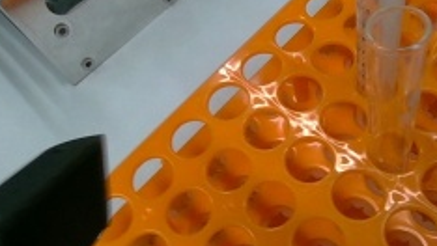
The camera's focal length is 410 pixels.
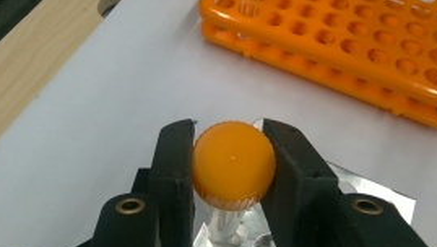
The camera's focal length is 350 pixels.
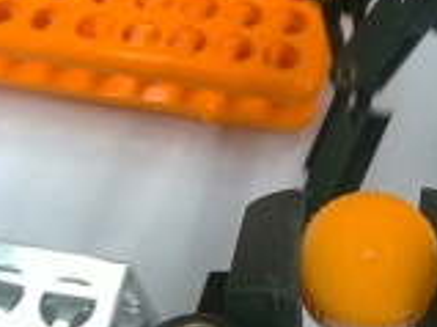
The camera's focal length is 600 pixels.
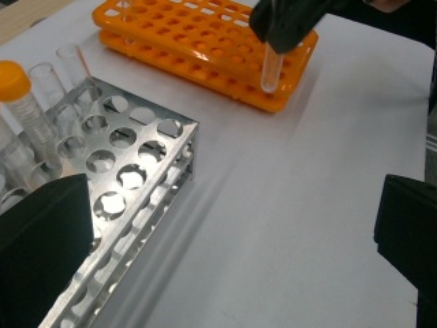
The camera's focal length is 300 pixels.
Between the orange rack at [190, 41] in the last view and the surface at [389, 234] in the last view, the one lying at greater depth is the orange rack at [190, 41] in the last view.
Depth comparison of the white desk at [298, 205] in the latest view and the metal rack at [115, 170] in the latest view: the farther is the white desk.
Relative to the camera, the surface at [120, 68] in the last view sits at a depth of 35.0 cm.
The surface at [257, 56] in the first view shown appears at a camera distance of 19.5 cm.
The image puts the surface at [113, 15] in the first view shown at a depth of 25.9 cm.
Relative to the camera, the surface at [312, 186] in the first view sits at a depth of 14.9 cm.
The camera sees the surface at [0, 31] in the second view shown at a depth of 121.9 cm.
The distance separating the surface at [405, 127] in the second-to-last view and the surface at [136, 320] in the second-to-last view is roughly 17.4 cm.
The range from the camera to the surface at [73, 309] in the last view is 16.1 cm.
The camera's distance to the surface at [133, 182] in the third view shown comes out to 30.6 cm.
